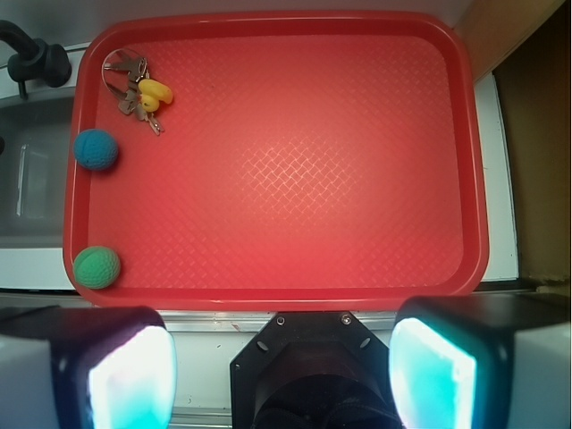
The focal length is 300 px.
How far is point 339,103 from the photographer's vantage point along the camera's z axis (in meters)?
0.320

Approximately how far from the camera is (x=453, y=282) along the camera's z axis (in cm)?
29.4

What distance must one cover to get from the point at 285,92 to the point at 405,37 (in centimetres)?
15.7

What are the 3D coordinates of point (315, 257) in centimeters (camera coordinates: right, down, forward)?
(4.6, 4.0, 30.5)

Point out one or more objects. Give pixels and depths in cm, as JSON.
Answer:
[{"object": "pale counter", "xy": [502, 179], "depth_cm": 31.5}]

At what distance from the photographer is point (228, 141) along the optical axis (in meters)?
0.319

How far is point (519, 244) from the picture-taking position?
1.008 ft

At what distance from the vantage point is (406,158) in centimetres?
31.3

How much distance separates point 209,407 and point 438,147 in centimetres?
37.2

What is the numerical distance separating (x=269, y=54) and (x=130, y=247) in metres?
0.263

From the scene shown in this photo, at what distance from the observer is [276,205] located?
0.311 meters

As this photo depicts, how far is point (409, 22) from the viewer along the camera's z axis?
311 millimetres

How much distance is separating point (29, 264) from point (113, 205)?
133 millimetres

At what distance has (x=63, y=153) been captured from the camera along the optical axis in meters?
0.338

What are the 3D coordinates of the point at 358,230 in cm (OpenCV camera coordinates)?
(9.1, 1.2, 30.7)
